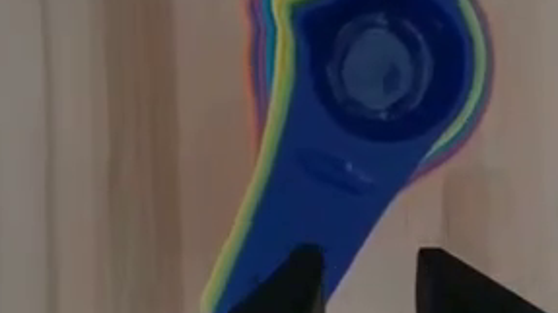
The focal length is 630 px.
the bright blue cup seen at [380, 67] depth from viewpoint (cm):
19.7
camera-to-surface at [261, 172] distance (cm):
18.9
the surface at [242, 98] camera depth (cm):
25.8
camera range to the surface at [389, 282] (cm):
26.3
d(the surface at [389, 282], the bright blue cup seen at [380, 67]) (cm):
10.6
